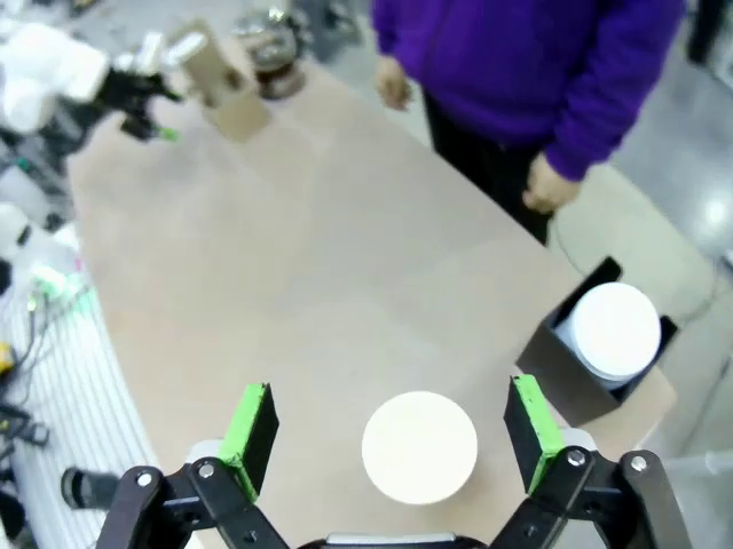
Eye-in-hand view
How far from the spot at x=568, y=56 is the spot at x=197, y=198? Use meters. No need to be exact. In the real scene, the spot at x=197, y=198 and the spot at x=568, y=56 are separated by 0.62 m, point to point.
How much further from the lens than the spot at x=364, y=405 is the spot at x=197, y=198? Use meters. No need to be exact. The distance from the camera to the spot at x=197, y=198 exceeds that to the spot at x=364, y=405 by 0.19 m.
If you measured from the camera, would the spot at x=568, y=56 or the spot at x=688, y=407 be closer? Looking at the spot at x=568, y=56 and the spot at x=688, y=407, the camera sits closer to the spot at x=568, y=56.
